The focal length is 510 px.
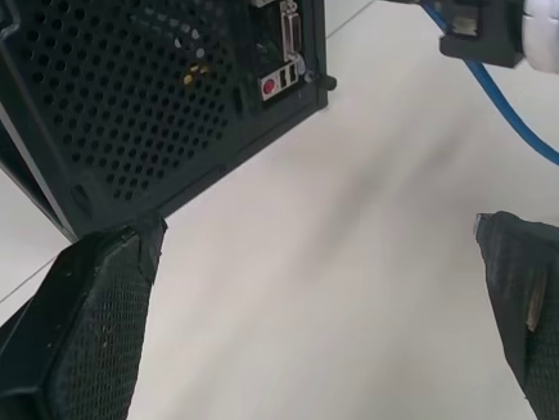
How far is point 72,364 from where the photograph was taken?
64mm

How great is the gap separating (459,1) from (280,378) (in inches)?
6.34

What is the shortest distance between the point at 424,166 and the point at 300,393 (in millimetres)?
154

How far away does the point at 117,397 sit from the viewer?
0.079 meters

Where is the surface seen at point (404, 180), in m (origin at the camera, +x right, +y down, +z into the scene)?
(0.072, -0.017, 0.293)

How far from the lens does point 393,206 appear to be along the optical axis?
28.0 cm

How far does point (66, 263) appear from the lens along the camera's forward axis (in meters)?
0.076

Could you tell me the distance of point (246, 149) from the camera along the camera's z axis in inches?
12.39

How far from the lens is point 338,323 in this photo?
23.2 centimetres

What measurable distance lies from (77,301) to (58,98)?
168 mm

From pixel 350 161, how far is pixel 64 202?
6.43 inches

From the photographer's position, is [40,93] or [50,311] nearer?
[50,311]

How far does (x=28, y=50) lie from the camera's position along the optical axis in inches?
7.61

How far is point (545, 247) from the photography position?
77 millimetres

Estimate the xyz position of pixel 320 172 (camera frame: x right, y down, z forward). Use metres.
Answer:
(0.025, -0.023, 0.306)

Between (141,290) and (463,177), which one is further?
(463,177)

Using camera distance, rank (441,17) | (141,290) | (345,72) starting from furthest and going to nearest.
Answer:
(345,72) > (441,17) > (141,290)

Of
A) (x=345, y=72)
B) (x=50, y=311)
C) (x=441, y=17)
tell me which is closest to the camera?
(x=50, y=311)

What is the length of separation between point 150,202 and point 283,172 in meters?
0.081

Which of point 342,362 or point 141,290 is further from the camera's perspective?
point 342,362

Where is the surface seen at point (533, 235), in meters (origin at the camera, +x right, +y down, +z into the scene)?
(0.041, 0.004, 0.081)

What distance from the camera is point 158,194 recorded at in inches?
11.06
